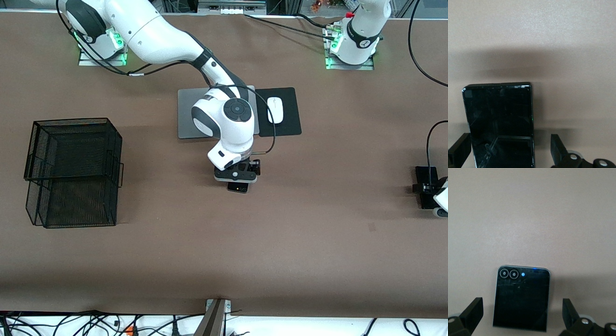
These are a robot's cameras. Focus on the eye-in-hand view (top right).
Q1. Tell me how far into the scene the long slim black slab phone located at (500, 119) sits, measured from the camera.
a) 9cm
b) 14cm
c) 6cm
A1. b

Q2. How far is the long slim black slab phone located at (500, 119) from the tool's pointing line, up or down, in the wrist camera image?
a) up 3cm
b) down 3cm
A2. a

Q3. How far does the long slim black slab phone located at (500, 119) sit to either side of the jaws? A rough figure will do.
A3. left 1cm

